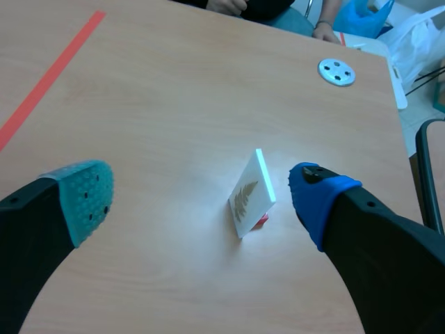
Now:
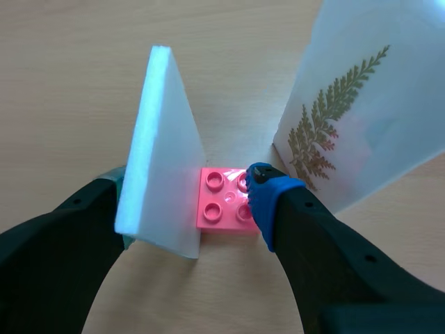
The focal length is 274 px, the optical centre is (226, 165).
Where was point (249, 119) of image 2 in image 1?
[221, 184]
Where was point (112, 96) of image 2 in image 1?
[156, 155]
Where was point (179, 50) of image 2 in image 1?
[194, 140]
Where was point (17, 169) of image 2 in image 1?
hidden
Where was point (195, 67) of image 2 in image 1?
[200, 151]
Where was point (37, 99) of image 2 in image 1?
[116, 147]
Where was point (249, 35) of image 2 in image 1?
[231, 141]
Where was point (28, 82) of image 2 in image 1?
[112, 136]
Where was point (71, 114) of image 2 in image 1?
[133, 159]
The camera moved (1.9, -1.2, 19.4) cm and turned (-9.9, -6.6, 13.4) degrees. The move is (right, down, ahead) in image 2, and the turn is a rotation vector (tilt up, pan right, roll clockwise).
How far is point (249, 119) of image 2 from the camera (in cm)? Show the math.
Same point in image 1: (221, 184)
Lens distortion: small
With the camera's turn undone = (221, 184) rotated by (9.9, 6.6, -13.4) degrees = (251, 134)
Shift in y = 134 - 119 = 15 px
Pixels from centre = 134 - 165 = -31 px
Depth = (focal length * move down - pixels from centre * move ahead) / shift = (274 * (-1.2) - (-31) * 19.4) / 15 = (-328.8 - (-601.4)) / 15 = 272.6 / 15 = 18.2 cm
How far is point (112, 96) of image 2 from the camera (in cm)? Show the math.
Same point in image 1: (156, 155)
Lens distortion: small
With the camera's turn undone = (156, 155) rotated by (9.9, 6.6, -13.4) degrees = (182, 121)
Shift in x = 182 - 112 = 70 px
Pixels from centre = 182 - 226 = -44 px
Depth = (focal length * move right - pixels from centre * move ahead) / shift = (274 * 1.9 - (-44) * 19.4) / 70 = (520.6 - (-853.6)) / 70 = 1374.2 / 70 = 19.6 cm
